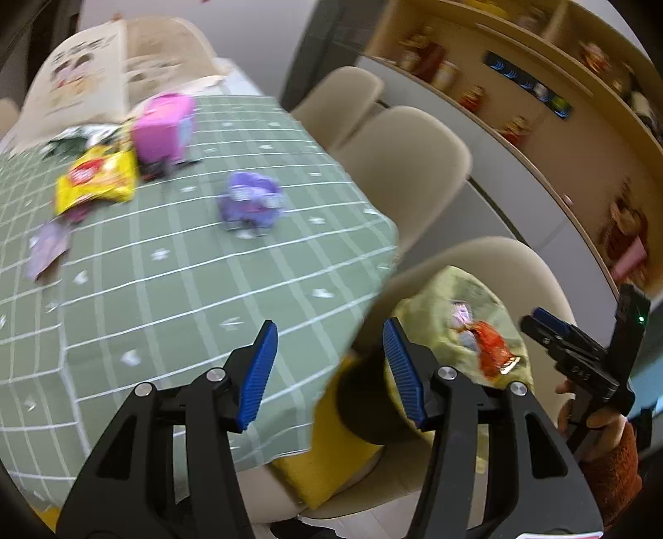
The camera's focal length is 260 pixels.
Query: Tell me how far it is between the pink box @ (164, 125) and point (285, 153). Reply in plain English.
Result: From the pink box @ (164, 125) to point (285, 153) it is 21.4 cm.
Query: How far away does point (352, 202) sit from the point where this was shot? Reply in plain English.
Result: The z-distance from the camera to point (352, 202) is 38.1 cm.
Query: depth from camera for the purple toy @ (251, 203)
Reply in plain English.
Result: Measured from the camera, the purple toy @ (251, 203) is 25.1 cm away.
